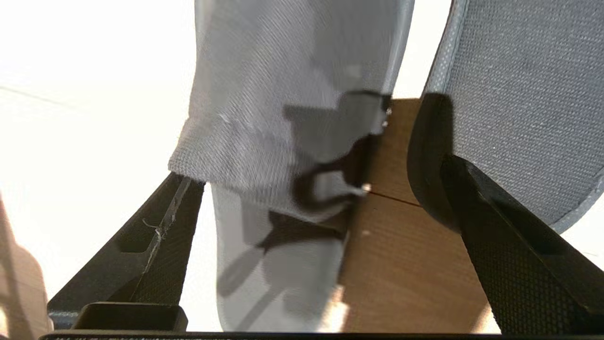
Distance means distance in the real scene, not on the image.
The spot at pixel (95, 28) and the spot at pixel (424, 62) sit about 19.1 cm from each other.
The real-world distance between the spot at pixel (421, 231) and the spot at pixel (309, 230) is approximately 6.5 cm.
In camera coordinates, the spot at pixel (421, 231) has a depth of 16.9 cm.
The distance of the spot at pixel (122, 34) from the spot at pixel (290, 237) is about 15.9 cm.
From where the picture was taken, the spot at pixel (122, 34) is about 17.9 cm away.
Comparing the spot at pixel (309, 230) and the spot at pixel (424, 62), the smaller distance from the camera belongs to the spot at pixel (424, 62).
